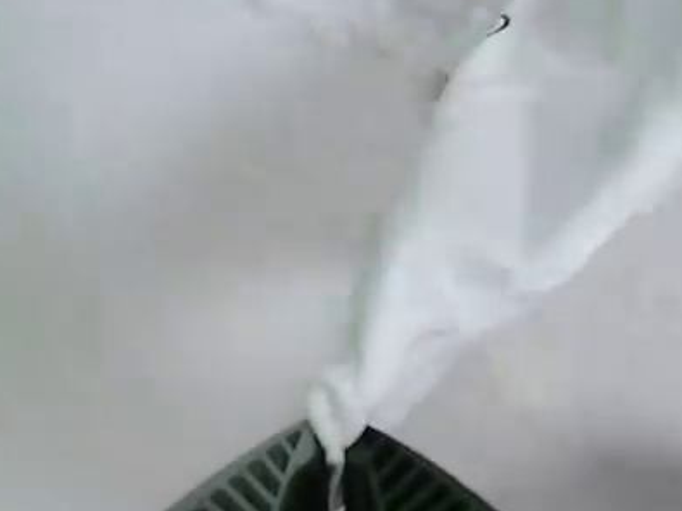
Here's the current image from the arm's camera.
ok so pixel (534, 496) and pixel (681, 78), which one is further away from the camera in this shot pixel (534, 496)
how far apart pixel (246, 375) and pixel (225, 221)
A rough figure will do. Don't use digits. five centimetres
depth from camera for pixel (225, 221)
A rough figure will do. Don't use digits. twenty-five centimetres
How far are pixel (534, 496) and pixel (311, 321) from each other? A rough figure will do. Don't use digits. nine centimetres
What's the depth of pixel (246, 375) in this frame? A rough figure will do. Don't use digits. twenty-seven centimetres
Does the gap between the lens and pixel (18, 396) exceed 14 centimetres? yep
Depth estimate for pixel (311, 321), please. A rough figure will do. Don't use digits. twenty-six centimetres
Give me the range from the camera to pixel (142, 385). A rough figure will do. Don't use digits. twenty-eight centimetres
